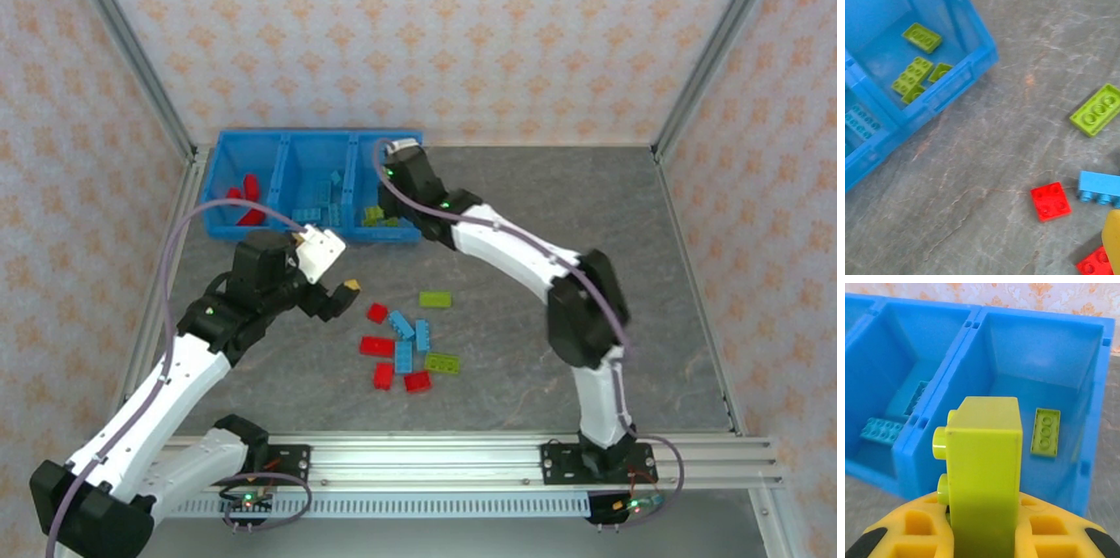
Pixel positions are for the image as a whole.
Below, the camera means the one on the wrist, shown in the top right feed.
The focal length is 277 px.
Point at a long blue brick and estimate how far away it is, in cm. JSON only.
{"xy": [1116, 189], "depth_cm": 25.3}
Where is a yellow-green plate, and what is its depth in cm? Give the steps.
Position in the image: (1100, 110)
Opposite edges: (1090, 98), (1111, 120)
Apparent size = √((1111 − 1090)² + (120 − 98)²) = 30 px
Physical size ≈ 3.4 cm
Depth = focal length × physical size ÷ apparent size = 277 × 3.4 ÷ 30 = 31.4 cm
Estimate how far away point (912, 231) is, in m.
0.314
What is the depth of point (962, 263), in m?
0.285
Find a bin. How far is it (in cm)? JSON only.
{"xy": [975, 63], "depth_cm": 33.6}
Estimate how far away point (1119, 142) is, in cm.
30.0
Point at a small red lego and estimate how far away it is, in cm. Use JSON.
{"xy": [1051, 201], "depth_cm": 27.4}
